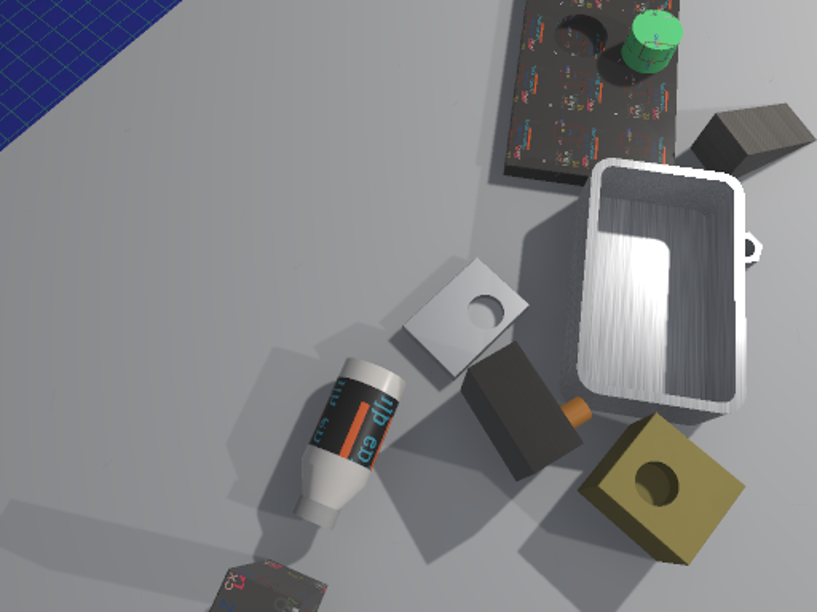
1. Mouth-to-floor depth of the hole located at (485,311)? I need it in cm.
0.8 cm
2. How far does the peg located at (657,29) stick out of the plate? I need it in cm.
3.0 cm
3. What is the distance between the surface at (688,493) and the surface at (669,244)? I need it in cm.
20.6 cm
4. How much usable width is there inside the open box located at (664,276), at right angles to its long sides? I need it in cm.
10.1 cm
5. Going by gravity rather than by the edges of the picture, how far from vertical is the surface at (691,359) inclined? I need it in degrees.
90 deg
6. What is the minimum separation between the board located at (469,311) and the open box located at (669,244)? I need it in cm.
3.1 cm
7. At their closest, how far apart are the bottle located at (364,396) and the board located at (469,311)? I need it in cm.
3.2 cm
